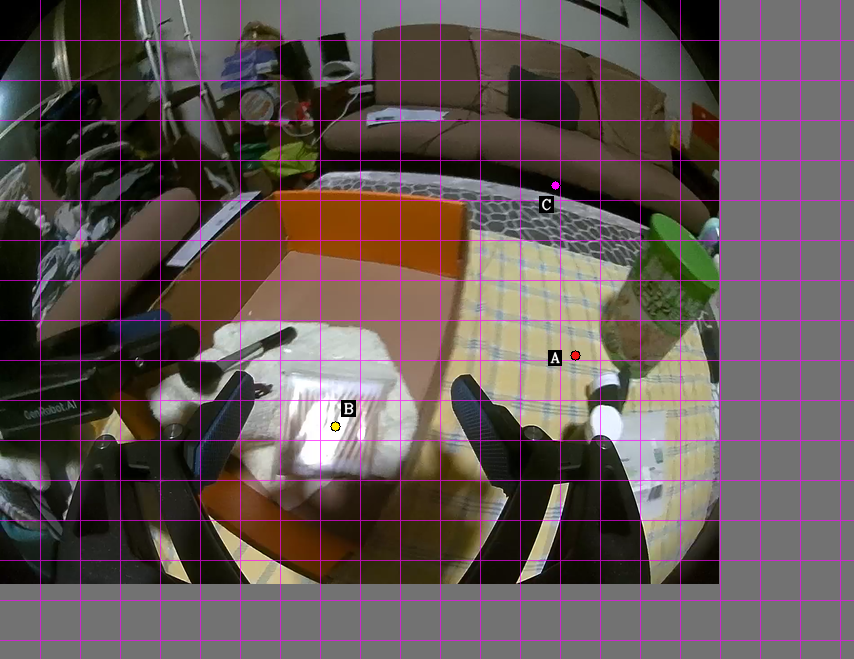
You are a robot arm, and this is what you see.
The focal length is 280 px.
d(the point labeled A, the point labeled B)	24.1 cm
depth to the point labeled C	70.5 cm
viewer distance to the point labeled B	16.2 cm
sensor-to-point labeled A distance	20.8 cm
